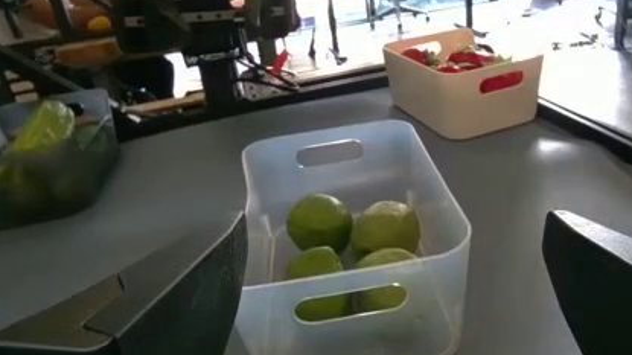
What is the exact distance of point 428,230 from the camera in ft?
1.141

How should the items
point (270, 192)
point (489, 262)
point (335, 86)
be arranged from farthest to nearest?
point (335, 86) → point (270, 192) → point (489, 262)

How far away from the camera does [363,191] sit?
436 millimetres

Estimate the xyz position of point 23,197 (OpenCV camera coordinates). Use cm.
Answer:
(-29.3, 1.9, 52.8)

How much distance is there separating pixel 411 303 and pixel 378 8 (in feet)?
12.121

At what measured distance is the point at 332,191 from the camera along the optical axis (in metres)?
0.437

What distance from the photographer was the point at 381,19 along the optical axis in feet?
12.185

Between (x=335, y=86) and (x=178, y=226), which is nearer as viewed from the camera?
(x=178, y=226)

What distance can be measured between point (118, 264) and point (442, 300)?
289 mm

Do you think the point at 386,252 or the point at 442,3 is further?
the point at 442,3

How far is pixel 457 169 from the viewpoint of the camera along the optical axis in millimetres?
480

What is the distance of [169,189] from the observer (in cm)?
55.2

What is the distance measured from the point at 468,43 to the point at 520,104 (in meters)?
0.166

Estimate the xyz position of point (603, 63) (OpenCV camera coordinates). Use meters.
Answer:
(2.125, -0.843, 3.446)

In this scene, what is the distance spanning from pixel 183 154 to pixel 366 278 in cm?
44.3

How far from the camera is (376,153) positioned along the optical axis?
0.423 meters

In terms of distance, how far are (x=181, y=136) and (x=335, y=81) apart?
0.252 metres

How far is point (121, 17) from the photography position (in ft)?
1.697

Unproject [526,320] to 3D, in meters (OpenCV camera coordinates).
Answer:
(0.128, 0.087, 0.295)

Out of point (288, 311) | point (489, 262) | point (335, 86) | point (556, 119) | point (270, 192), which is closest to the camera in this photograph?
point (288, 311)

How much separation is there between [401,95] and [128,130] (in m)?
0.389

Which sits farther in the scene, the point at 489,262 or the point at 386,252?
the point at 489,262

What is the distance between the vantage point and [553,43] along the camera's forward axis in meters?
3.747
